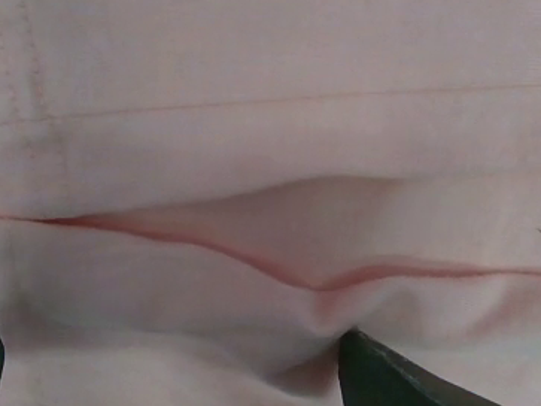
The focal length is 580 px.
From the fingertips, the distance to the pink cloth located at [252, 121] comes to 5.9cm.
